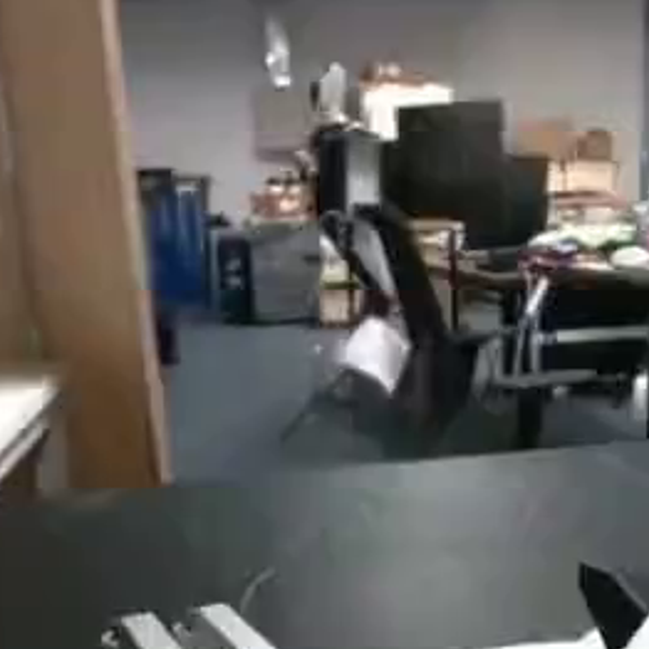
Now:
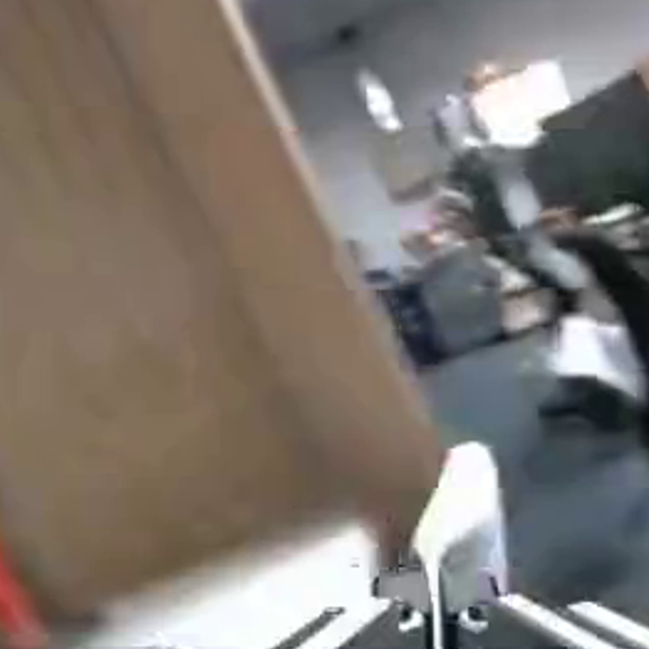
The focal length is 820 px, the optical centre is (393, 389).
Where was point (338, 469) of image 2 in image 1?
[55, 338]
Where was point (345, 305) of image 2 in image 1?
[103, 154]
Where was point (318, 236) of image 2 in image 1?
[98, 70]
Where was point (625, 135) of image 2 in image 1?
[470, 158]
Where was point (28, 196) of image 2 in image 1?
out of view
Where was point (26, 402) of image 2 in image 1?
out of view
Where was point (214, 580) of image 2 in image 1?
out of view
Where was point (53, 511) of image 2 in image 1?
out of view
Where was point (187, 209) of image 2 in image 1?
out of view
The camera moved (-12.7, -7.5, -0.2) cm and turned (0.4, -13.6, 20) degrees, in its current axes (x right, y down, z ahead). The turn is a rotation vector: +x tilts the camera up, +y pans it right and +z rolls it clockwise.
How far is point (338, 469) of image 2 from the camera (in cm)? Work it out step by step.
Match in image 1: (55, 338)
Lens distortion: small
With the camera's turn undone = (55, 338) rotated by (-0.4, 13.6, -20) degrees = (266, 425)
Parallax in x = 266 − 338 = -72 px
Pixels from centre = 266 − 393 = -127 px
Depth = (focal length × move right − pixels from centre × move ahead) / parallax = (820 × (-12.7) − (-127) × (-0.2)) / (-72) = (-10414 − 25.4) / (-72) = -10439.4 / (-72) = 145.0 cm
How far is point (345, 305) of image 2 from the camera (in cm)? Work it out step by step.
Match in image 1: (103, 154)
Lens distortion: small
With the camera's turn undone = (103, 154) rotated by (-0.4, 13.6, -20) degrees = (249, 248)
Parallax in x = 249 − 345 = -96 px
Pixels from centre = 249 − 393 = -144 px
Depth = (focal length × move right − pixels from centre × move ahead) / parallax = (820 × (-12.7) − (-144) × (-0.2)) / (-96) = (-10414 − 28.8) / (-96) = -10442.8 / (-96) = 108.8 cm
